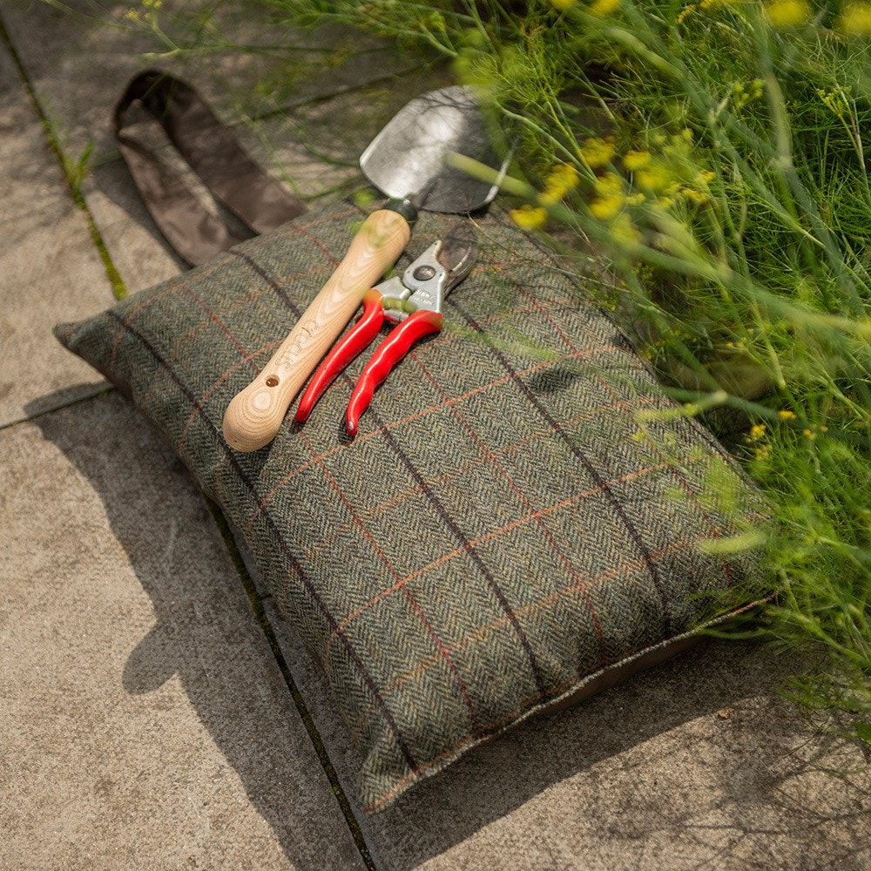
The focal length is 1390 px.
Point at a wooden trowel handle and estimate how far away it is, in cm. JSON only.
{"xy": [314, 333], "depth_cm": 94.6}
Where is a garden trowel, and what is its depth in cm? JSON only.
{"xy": [375, 242], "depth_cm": 97.1}
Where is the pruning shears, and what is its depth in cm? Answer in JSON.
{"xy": [397, 309], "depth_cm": 97.7}
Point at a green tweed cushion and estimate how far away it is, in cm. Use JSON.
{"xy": [442, 490], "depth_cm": 92.0}
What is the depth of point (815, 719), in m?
0.965
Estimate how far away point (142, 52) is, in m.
1.355
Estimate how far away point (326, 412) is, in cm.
94.7
